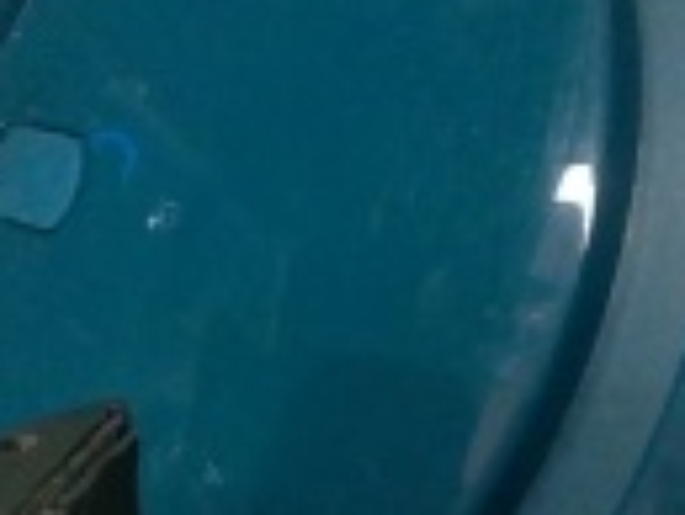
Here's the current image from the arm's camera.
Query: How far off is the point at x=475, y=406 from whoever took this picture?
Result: 9.0 centimetres
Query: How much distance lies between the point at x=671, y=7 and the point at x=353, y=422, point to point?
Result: 4.3 centimetres
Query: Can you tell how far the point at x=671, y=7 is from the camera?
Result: 8.9 centimetres
